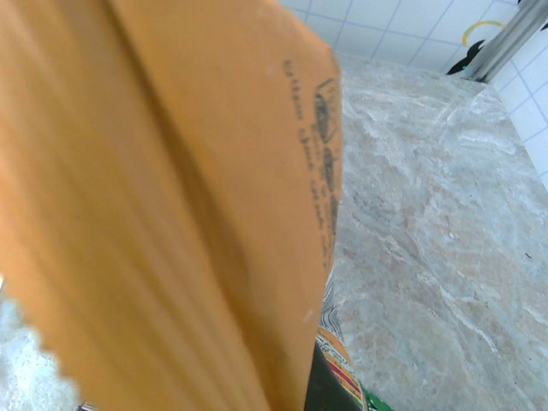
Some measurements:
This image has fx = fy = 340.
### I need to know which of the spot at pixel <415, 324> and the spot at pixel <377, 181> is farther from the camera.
The spot at pixel <377, 181>.

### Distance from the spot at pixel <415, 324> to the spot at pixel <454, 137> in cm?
33.8 cm.

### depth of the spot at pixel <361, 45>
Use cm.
65.7 cm.

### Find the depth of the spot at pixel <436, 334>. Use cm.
36.7 cm.

